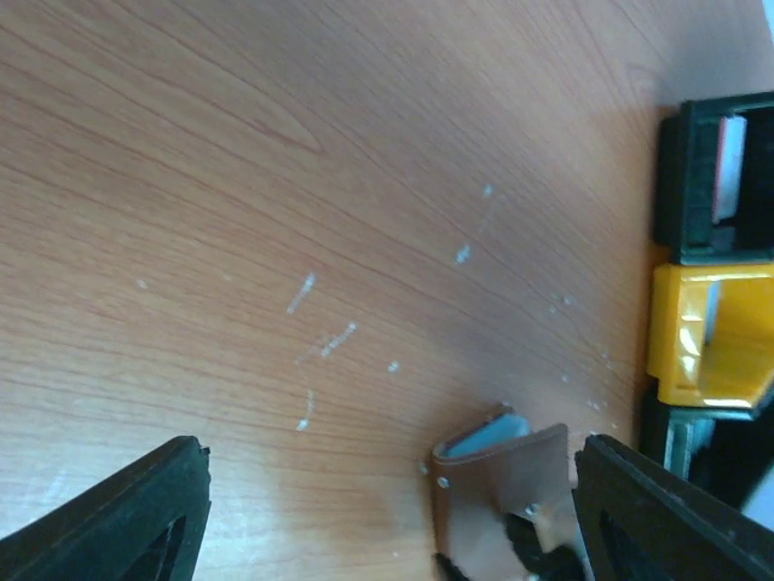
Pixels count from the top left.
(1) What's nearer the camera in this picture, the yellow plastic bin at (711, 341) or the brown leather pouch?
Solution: the brown leather pouch
